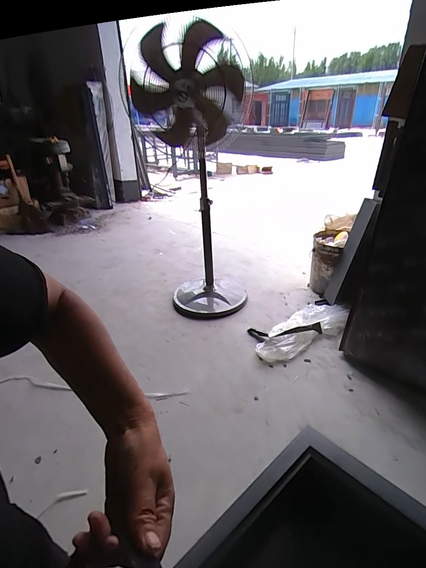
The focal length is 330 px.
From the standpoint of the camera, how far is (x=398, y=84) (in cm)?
134.0

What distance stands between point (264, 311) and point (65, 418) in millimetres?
1093

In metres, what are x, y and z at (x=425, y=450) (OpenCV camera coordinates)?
(0.708, 0.554, 1.089)

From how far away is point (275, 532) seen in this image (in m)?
0.764

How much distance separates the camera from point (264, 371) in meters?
1.429

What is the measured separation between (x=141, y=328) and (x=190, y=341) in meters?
0.346

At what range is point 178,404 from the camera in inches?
50.34

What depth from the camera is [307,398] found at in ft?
4.322

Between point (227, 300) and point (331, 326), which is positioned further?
point (227, 300)

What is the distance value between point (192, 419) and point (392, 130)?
1.723 metres

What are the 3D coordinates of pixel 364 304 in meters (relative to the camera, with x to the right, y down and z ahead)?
(0.642, 0.087, 1.382)

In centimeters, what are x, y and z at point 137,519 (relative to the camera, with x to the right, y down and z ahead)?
(-6.3, 19.8, 27.5)

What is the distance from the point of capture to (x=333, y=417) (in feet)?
4.049

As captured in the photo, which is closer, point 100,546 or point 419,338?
point 100,546

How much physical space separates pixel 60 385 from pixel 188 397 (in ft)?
1.842

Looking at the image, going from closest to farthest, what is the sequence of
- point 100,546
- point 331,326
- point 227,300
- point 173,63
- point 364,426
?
point 100,546
point 364,426
point 173,63
point 331,326
point 227,300

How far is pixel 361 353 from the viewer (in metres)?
1.423

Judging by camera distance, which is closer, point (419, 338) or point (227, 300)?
point (419, 338)

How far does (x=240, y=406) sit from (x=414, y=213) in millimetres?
937

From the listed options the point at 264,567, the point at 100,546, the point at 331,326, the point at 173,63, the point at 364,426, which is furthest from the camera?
the point at 331,326

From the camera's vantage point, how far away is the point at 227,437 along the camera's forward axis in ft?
3.846

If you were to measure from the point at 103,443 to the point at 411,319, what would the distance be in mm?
1264

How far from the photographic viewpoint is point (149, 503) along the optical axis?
286 mm
